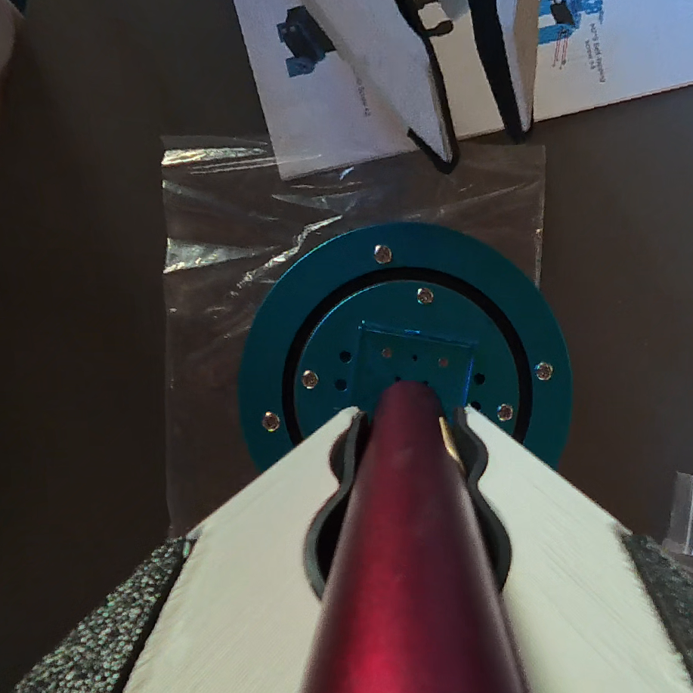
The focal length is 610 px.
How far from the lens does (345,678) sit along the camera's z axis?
0.165 feet

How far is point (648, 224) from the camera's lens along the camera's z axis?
297 mm

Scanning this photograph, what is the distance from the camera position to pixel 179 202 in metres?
0.306

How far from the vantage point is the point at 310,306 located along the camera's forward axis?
22.4 centimetres

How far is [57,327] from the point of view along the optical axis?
0.993 feet

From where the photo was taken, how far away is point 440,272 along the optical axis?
225 millimetres

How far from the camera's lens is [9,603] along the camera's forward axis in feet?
0.949
